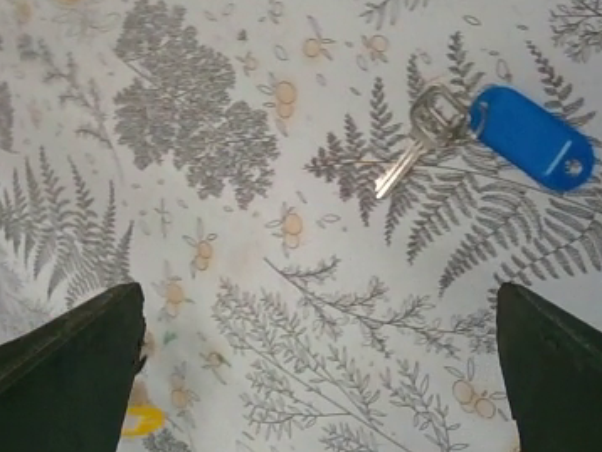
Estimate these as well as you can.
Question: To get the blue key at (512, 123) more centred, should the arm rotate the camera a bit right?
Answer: yes

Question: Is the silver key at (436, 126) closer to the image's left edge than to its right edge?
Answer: no

